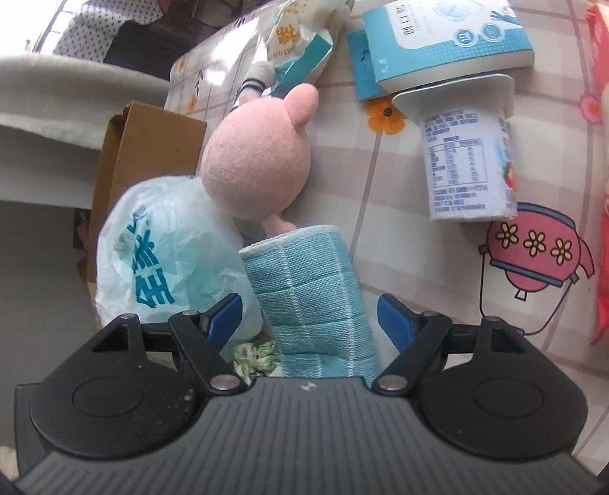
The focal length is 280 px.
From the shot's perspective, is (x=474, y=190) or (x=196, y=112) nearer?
(x=474, y=190)

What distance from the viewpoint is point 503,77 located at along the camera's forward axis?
0.260ft

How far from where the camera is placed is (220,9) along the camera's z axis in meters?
1.118

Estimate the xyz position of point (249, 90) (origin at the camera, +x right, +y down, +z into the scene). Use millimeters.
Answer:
(-42, -102, 183)

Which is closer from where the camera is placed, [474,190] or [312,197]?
[474,190]

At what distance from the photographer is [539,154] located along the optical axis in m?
0.107

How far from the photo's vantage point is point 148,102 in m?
0.819

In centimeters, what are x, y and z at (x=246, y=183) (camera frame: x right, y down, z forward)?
(-3.6, -3.0, 16.6)

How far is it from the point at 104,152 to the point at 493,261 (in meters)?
0.638

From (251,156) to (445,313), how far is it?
5.52 inches

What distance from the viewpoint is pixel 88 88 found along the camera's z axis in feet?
2.070

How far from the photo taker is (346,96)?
0.183m

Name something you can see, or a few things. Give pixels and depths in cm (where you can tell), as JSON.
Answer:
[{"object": "pink plush toy", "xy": [254, 167], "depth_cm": 16.2}, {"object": "white-and-green plastic bag", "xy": [164, 259], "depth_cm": 18.2}, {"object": "blue-white box", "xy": [437, 41], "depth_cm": 12.0}, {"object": "packet", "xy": [300, 38], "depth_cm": 16.5}, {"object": "folded light-blue checked cloth", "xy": [316, 288]}, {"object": "yoghurt cup", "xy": [468, 164], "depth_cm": 9.4}]

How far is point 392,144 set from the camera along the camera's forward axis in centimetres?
16.3

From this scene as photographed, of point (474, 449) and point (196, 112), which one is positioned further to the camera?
point (196, 112)

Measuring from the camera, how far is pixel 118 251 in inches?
7.02

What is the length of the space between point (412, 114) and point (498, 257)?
8.3 centimetres

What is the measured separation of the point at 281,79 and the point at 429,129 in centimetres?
12.9
